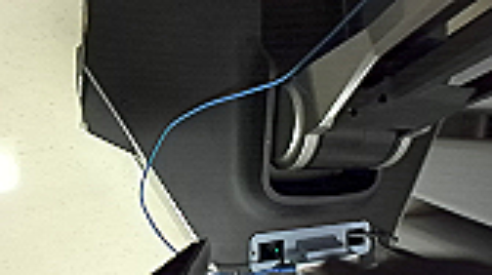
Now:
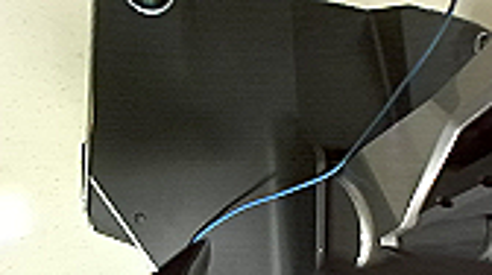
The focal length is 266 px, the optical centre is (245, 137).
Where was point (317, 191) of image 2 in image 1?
[267, 96]
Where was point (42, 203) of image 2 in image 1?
[39, 123]
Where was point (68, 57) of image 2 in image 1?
out of view
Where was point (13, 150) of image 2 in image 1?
[12, 73]
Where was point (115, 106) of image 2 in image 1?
[107, 15]
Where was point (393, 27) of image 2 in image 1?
out of view
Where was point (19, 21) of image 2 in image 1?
out of view
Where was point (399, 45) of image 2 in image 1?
out of view
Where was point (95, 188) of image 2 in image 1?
[89, 77]
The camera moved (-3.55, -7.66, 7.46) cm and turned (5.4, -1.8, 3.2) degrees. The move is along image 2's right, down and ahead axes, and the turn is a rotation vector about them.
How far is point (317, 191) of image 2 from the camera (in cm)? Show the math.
Same point in image 1: (267, 96)
Lens distortion: small
Without the rotation = (267, 96) rotated by (-5.4, 1.8, -3.2) degrees = (274, 120)
Parallax in y = 120 - 191 = -71 px
Pixels from centre = 120 - 137 = -17 px
Depth = (focal length · move down - pixels from centre · move ahead) / parallax = (266 · (-7.66) - (-17) · 7.46) / (-71) = (-2037.56 - (-126.82)) / (-71) = -1910.74 / (-71) = 26.9 cm
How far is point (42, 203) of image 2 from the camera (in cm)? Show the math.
Same point in image 1: (39, 123)
Lens distortion: small
Without the rotation = (39, 123) rotated by (-5.4, 1.8, -3.2) degrees = (52, 159)
Parallax in y = 159 - 203 = -44 px
Pixels from centre = 159 - 137 = 22 px
Depth = (focal length · move down - pixels from centre · move ahead) / parallax = (266 · (-7.66) - 22 · 7.46) / (-44) = (-2037.56 - 164.12) / (-44) = -2201.68 / (-44) = 50.0 cm
